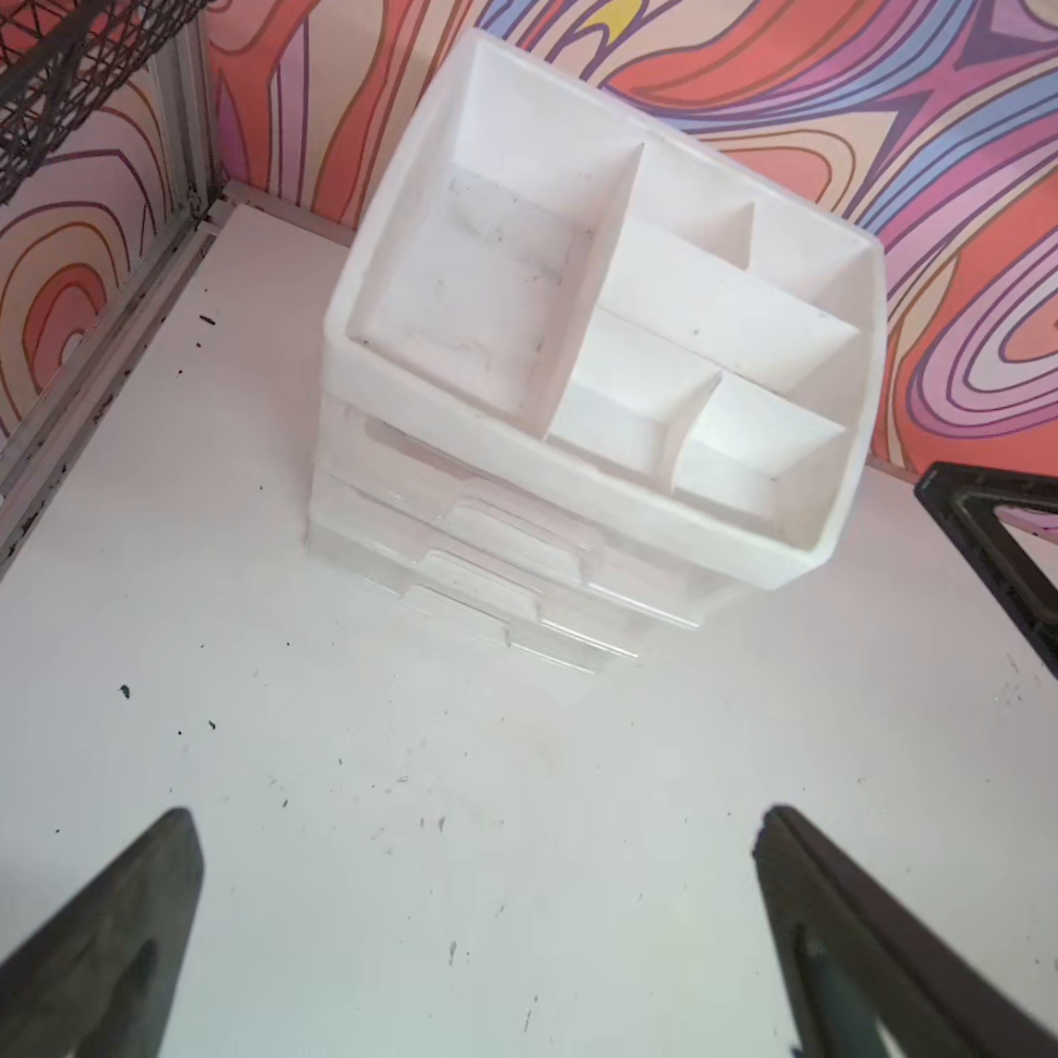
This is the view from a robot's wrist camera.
Q1. Give me the range from the camera to the white compartmented organizer.
A1. ~269 millimetres.

Q2. The white compartmented organizer: how wide?
A2. ~230 millimetres.

